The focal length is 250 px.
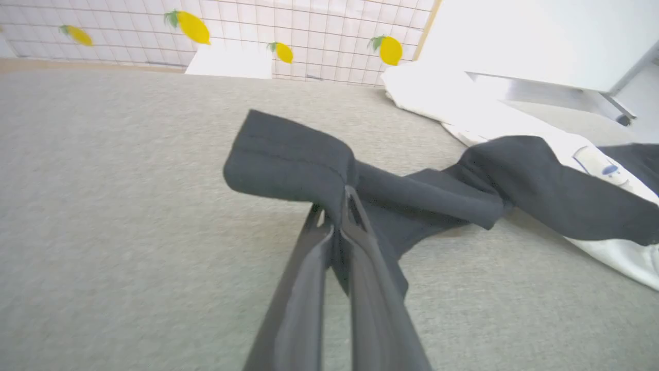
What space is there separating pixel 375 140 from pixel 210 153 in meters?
0.166

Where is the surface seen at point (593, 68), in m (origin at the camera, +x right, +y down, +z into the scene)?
(1.210, -0.493, 1.076)

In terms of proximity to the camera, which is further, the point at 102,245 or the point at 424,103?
the point at 424,103

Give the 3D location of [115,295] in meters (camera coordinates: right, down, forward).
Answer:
(-0.135, 0.076, 0.154)

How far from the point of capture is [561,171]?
0.723 ft

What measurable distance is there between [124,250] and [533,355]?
29.4cm

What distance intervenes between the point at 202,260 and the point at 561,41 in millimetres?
1448

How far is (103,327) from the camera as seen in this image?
0.471 feet

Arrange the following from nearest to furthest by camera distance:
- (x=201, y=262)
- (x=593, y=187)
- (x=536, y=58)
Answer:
(x=201, y=262)
(x=593, y=187)
(x=536, y=58)

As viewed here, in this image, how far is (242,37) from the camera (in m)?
0.734

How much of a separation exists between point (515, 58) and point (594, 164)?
3.379 ft

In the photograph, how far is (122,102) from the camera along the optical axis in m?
0.267

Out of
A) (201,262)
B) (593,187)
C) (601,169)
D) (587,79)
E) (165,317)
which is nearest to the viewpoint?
(165,317)

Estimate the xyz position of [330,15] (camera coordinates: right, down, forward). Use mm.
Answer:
(8, -454, 703)

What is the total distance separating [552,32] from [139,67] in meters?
1.507

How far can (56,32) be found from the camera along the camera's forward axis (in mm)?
674

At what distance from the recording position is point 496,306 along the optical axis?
0.597ft

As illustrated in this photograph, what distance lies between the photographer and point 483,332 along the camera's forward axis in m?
0.171

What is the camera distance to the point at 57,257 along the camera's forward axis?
6.37 inches

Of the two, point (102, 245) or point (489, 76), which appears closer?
point (102, 245)

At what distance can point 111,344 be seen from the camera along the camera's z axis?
140 mm

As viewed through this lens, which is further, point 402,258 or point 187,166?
point 187,166

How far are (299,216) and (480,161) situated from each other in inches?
6.93
